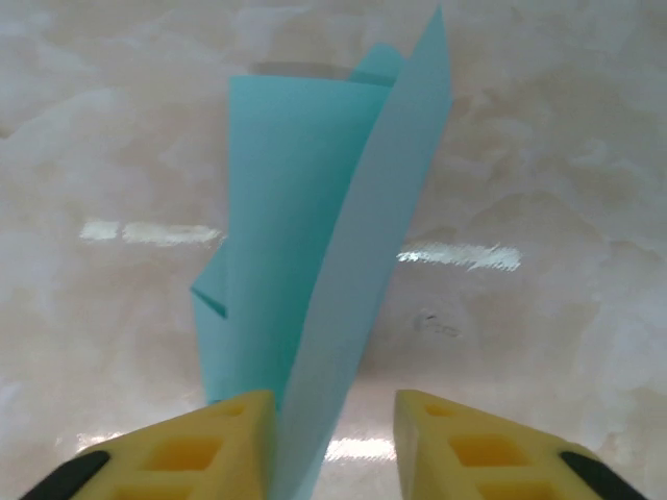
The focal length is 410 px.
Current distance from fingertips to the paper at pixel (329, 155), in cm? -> roughly 6.8 centimeters
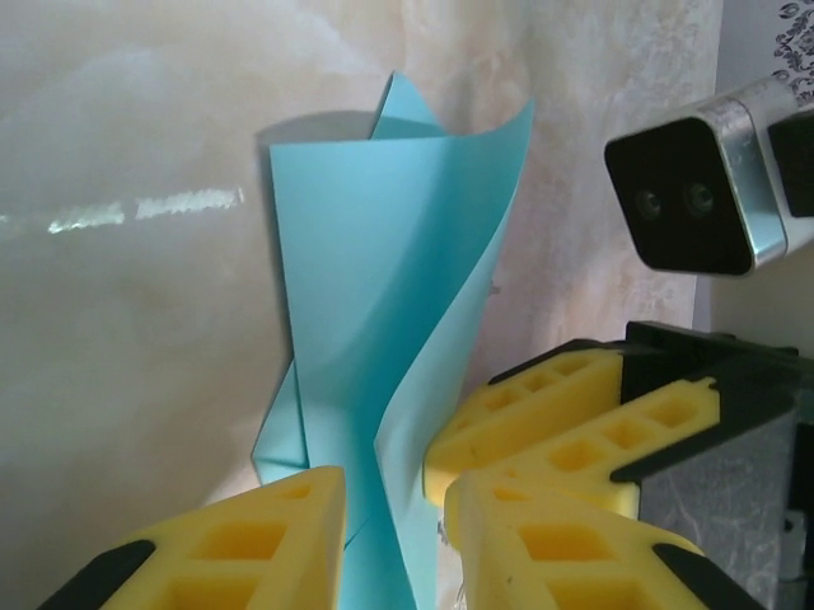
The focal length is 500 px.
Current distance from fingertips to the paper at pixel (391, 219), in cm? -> roughly 6.3 centimeters
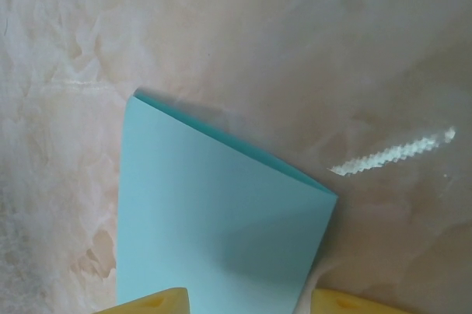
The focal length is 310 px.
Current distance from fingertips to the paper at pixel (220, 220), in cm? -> roughly 3.0 centimeters
